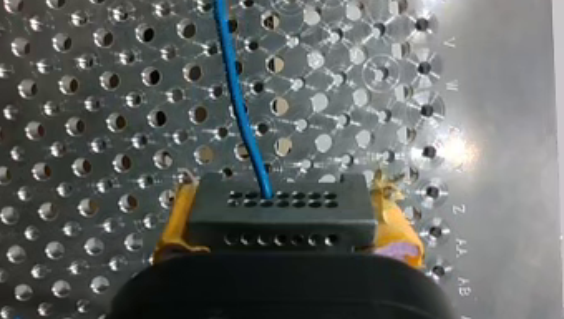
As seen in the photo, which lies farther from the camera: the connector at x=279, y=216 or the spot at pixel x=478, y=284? The spot at pixel x=478, y=284
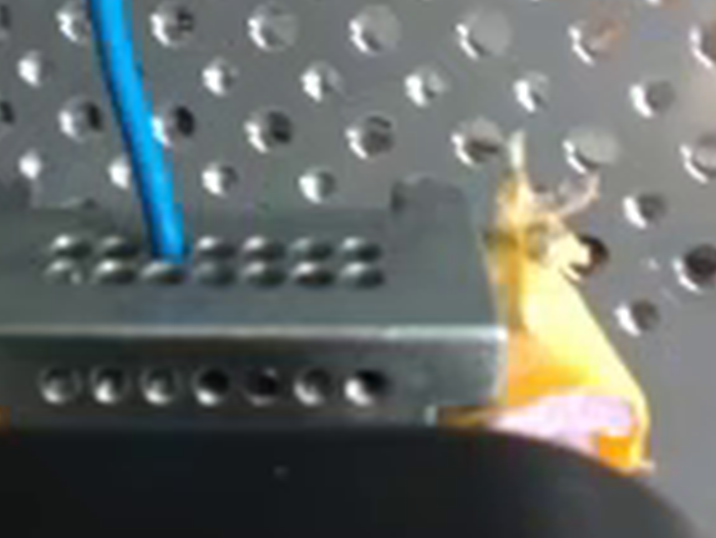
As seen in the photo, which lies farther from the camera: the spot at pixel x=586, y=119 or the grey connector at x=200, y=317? The spot at pixel x=586, y=119
